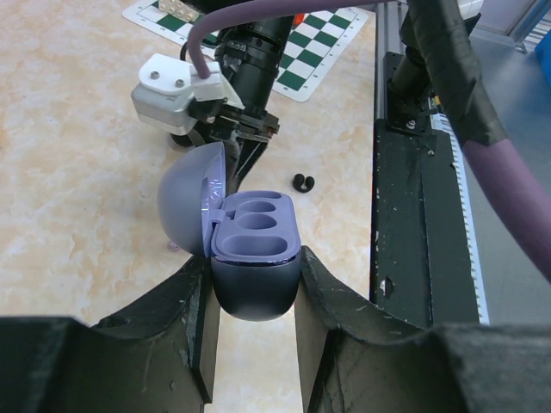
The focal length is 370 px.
(1) Say which is nearer to the lens: the spot at pixel (348, 272) or the spot at pixel (332, 344).
Solution: the spot at pixel (332, 344)
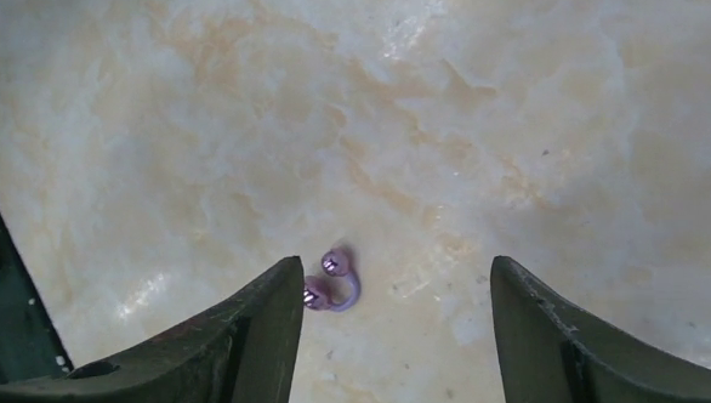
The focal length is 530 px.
(2) Say which is nearer to the lens: the spot at pixel (295, 378) or the spot at pixel (508, 336).
Solution: the spot at pixel (508, 336)
